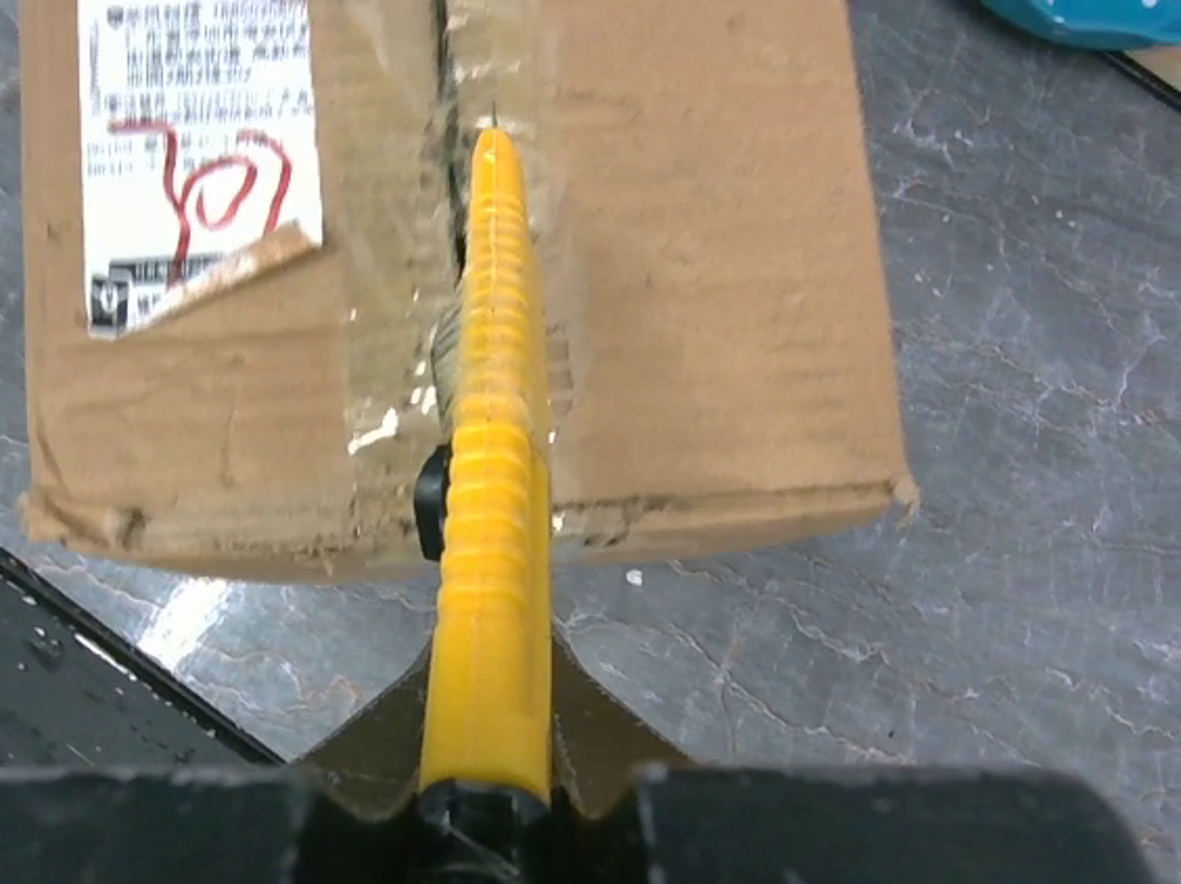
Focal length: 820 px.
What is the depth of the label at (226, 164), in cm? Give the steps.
Actual size ~ 5.1 cm
Edges: (83, 168), (319, 162)
Apparent size = sqrt((319 - 83)**2 + (168 - 162)**2) = 236 px
Distance from the camera = focal length * actual size / apparent size = 820 * 5.1 / 236 = 17.7 cm
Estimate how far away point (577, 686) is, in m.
0.10
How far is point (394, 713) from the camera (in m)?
0.09
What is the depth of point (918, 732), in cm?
35.5
